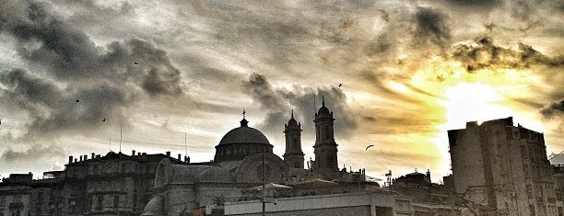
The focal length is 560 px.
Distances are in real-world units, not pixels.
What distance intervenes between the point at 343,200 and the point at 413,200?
1206 centimetres

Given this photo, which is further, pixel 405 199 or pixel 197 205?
pixel 197 205

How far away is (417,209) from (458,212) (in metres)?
10.3

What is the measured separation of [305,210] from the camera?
2298 inches

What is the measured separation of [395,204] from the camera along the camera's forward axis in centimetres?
5988

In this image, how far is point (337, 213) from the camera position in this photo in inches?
2255

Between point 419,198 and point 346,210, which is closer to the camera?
point 346,210

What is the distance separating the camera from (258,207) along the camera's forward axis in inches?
2370

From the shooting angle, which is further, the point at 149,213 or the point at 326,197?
the point at 149,213

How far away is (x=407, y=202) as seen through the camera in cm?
6253

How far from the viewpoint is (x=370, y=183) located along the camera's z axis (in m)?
74.1

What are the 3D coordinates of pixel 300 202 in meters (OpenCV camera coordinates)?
(2.00, 10.03, 58.72)

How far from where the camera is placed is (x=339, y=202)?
57.3 meters

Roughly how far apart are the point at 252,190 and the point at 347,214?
15503mm

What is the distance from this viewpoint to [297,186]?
224ft

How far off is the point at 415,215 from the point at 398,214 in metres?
5.00

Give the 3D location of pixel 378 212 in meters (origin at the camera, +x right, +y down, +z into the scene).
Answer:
(10.04, 10.96, 57.94)

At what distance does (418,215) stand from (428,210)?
115 inches

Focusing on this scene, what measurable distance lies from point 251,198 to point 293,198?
671 centimetres

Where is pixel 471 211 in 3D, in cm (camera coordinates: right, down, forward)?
(2606, 1433, 7644)

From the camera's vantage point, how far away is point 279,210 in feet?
195
